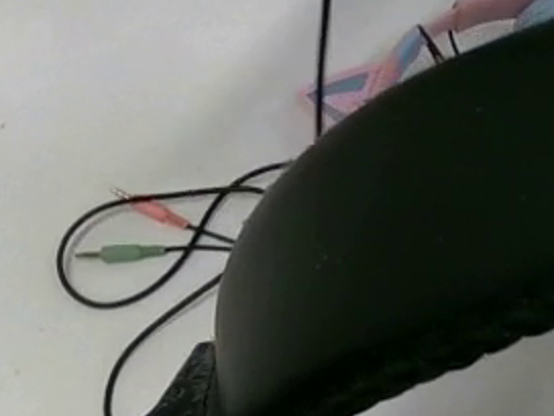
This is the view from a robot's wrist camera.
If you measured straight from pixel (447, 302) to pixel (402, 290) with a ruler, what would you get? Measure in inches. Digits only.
0.2

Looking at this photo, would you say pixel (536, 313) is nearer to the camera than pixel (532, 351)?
yes

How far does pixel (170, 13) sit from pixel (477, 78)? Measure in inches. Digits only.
17.8

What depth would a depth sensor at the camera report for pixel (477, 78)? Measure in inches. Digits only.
3.0

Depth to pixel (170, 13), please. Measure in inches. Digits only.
20.0

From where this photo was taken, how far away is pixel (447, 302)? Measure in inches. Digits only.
2.8

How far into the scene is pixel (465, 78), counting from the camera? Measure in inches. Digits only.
3.1

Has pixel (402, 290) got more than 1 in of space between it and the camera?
yes

